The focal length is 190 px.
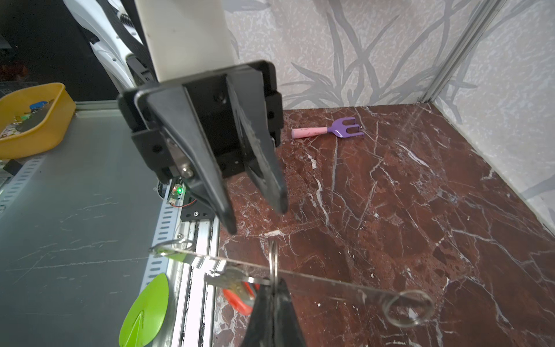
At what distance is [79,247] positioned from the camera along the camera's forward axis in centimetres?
38.7

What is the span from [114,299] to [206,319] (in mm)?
167

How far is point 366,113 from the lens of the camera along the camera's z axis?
640 mm

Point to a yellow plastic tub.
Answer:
[32, 120]

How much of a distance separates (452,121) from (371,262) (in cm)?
58.3

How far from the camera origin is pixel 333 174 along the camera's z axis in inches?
19.58

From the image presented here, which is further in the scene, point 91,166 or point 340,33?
point 340,33

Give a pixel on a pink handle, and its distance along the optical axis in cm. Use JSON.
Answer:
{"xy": [330, 130], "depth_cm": 56.9}

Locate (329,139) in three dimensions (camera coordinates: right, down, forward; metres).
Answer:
(0.171, -0.097, 0.570)

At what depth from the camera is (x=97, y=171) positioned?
19.42 inches

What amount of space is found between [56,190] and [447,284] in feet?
2.788

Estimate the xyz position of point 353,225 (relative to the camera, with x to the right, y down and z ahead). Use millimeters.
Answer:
(179, 103, 420)

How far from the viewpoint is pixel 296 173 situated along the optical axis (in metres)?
0.498

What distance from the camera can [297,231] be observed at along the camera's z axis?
0.412 metres

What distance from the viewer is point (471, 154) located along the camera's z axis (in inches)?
21.27

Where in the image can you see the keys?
(237, 283)

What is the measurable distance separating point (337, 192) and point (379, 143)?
0.219 m

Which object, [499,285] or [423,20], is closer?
[499,285]

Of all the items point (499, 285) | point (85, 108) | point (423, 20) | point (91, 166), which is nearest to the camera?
point (499, 285)

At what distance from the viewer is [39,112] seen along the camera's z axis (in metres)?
0.583
